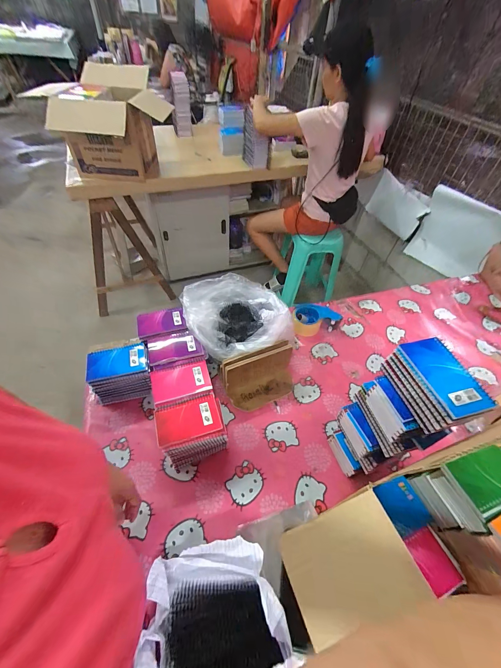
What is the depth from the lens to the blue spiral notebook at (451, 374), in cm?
43.0
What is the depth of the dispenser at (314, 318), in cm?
92.5
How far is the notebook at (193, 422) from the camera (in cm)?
58.8
